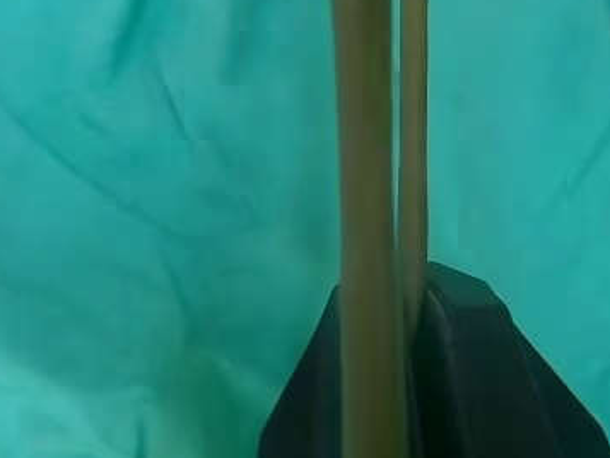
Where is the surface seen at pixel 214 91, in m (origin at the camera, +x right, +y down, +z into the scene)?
(-0.025, -0.039, 0.193)

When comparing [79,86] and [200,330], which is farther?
[79,86]

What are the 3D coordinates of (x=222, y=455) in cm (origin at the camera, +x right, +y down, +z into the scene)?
(-1.7, 4.7, 14.2)

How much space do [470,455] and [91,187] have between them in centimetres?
14.8

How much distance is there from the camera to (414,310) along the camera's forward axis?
7.8 centimetres

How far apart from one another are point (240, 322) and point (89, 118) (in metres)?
0.079

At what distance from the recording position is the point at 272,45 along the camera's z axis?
0.646 feet

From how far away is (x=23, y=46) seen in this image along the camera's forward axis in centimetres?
20.8

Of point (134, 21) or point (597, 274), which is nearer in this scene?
point (597, 274)

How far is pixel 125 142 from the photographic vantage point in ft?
0.625

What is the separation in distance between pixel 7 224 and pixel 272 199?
7.0 centimetres

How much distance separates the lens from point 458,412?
6.4cm

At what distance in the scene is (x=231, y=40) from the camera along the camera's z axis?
199mm

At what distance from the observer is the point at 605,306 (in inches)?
6.24

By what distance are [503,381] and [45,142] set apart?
162 millimetres

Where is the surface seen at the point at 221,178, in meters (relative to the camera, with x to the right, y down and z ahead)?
(-0.022, -0.013, 0.181)

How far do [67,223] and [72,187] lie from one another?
0.036ft

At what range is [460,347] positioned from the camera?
69mm

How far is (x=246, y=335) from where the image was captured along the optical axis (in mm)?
156

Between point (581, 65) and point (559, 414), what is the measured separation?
0.141m
